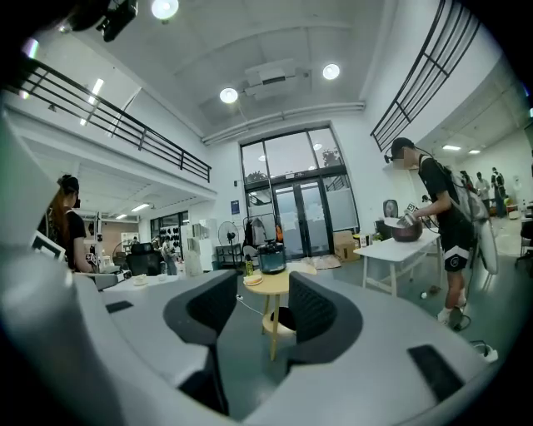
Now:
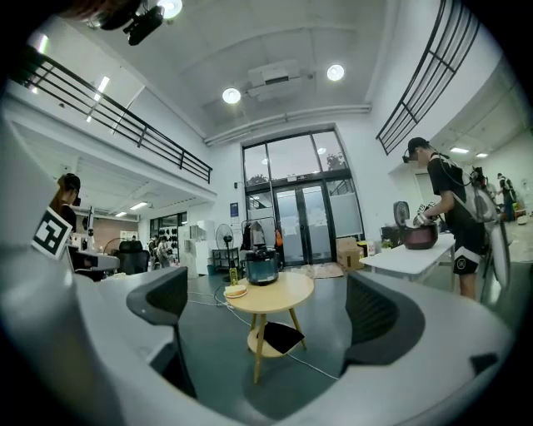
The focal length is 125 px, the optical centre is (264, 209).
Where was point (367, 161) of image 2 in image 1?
[362, 158]
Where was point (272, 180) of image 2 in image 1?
[271, 178]
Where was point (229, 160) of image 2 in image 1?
[227, 158]
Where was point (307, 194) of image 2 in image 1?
[305, 190]
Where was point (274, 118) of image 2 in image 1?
[271, 116]
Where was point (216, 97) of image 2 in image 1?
[212, 96]
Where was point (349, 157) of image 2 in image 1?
[344, 153]
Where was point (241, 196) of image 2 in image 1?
[242, 194]
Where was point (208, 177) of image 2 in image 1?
[208, 176]
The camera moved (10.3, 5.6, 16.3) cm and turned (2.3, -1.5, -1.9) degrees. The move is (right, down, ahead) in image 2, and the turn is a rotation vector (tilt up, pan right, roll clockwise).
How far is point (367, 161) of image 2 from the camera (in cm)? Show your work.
In image 1: (362, 158)
Lens distortion: too large to triangulate
Depth by eye ≈ 314.5 cm
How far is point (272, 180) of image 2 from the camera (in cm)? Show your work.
In image 1: (271, 178)
Lens distortion: small
With the camera's turn undone = (271, 178) rotated by (-2.3, 1.5, 1.9) degrees = (275, 184)
Disparity in y = 184 - 180 = 4 px, too small to triangulate
Depth by eye ≈ 406.9 cm
